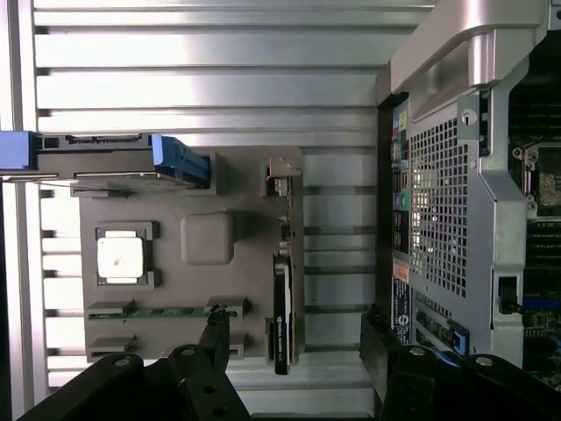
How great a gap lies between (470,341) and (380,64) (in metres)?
0.261

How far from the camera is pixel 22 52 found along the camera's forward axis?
1.100ft

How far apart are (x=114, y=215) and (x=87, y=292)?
8.1 cm

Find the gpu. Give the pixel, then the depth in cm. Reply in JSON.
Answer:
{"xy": [280, 303], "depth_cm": 26.5}

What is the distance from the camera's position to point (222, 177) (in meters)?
0.321

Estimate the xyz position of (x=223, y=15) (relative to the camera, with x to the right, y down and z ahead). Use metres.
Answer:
(-0.055, -0.195, 0.336)

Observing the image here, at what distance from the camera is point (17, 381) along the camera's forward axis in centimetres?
34.7

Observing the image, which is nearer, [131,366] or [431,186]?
[131,366]

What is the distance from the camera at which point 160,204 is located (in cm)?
33.3

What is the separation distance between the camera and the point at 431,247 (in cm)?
24.9

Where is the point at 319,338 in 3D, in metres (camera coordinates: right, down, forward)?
(0.040, 0.126, 0.349)

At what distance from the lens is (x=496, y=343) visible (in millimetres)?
179

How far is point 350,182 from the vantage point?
0.343 metres

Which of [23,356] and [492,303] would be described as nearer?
[492,303]

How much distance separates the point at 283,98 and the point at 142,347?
0.925 feet

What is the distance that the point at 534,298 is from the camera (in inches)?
13.01

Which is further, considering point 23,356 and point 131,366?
point 23,356

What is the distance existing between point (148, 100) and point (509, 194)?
0.314 metres
